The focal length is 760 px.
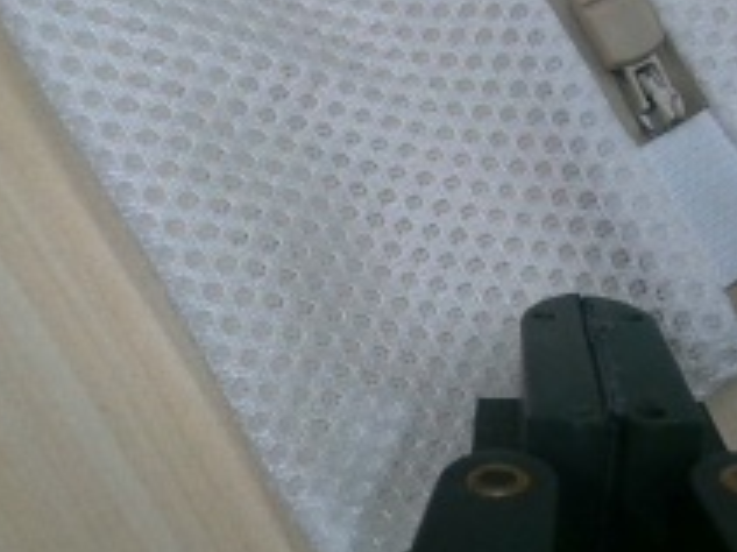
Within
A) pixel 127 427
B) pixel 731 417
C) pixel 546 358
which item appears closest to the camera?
pixel 546 358

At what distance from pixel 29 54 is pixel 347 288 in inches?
2.57

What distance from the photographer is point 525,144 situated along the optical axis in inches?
4.58

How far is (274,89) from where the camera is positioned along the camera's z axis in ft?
0.413

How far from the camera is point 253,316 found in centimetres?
12.0

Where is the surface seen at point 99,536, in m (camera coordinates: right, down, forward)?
(-0.040, 0.040, 0.123)

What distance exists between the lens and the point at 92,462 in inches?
4.94

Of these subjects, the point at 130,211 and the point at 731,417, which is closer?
the point at 731,417

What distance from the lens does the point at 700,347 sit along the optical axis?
0.103m

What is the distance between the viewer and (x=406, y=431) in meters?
0.106

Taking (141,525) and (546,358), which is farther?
(141,525)

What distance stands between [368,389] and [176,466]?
0.033 m

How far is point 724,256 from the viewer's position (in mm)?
105

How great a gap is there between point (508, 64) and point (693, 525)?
82 millimetres

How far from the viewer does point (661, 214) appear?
10.9cm

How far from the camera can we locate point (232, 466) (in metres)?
0.120

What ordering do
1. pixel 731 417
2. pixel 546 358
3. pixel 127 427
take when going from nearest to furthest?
pixel 546 358 < pixel 731 417 < pixel 127 427

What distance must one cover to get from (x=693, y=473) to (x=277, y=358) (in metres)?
0.071

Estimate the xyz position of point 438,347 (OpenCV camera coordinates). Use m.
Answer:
(0.010, 0.010, 0.109)

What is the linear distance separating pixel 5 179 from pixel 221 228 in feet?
0.129

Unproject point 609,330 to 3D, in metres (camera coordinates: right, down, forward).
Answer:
(0.026, 0.006, 0.080)

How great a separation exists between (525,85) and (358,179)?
0.098ft
